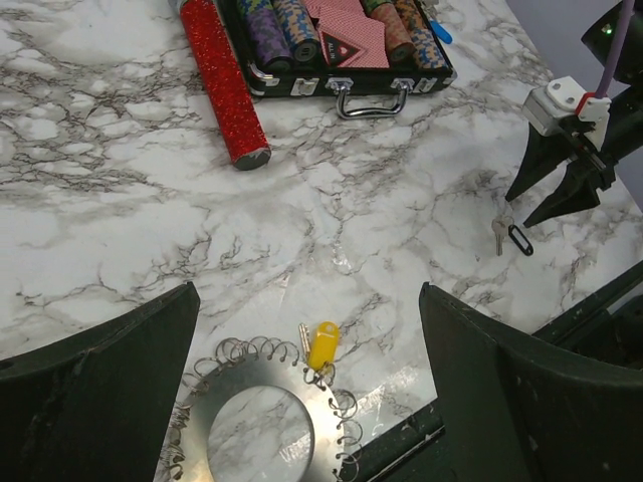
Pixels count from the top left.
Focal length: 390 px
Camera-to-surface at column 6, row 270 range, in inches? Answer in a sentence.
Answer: The surface at column 6, row 270 lies at roughly 11.4 inches from the camera.
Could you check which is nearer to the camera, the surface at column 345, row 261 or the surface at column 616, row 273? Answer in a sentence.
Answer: Checking the surface at column 345, row 261 against the surface at column 616, row 273, the one with less depth is the surface at column 345, row 261.
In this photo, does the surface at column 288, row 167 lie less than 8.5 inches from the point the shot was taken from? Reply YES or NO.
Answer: NO
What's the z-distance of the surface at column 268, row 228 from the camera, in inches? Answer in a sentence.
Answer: The surface at column 268, row 228 lies at roughly 15.1 inches from the camera.
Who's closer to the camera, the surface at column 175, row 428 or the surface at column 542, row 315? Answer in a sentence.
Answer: Weighing the surface at column 175, row 428 against the surface at column 542, row 315 for camera distance, the nearer is the surface at column 175, row 428.
